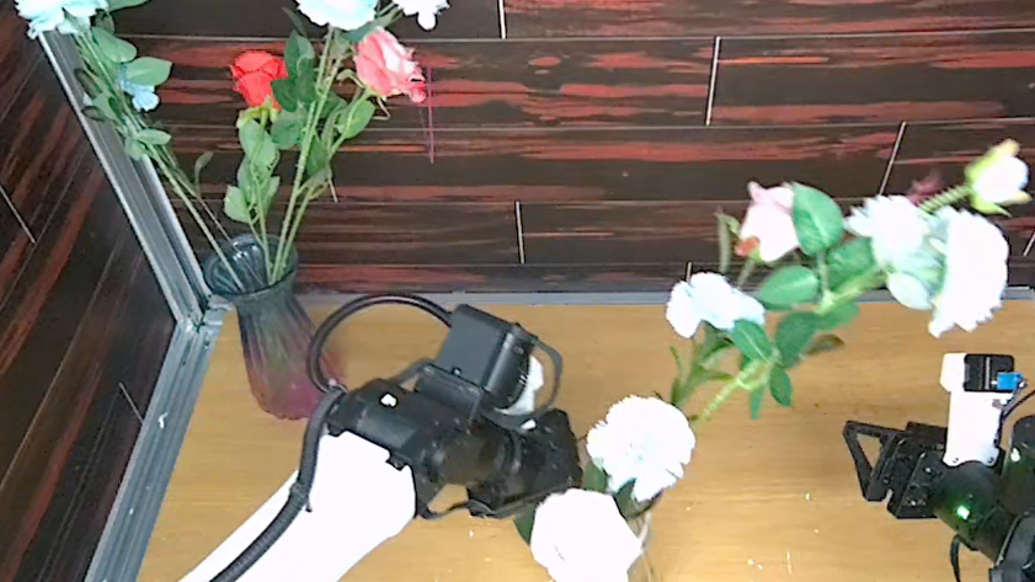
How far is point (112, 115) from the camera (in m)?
0.858
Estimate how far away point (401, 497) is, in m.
0.549
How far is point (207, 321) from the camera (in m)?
1.235
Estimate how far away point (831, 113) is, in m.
1.029
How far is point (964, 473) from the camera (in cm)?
71.9
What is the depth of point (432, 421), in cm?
57.2
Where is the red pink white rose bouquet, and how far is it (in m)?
(346, 54), 0.859 m
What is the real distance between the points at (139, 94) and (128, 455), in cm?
44.6
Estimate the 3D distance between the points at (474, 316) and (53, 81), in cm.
64.9
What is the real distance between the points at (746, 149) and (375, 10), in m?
0.450
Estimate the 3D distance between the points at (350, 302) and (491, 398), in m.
0.193
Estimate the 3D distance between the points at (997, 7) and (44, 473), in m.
1.099
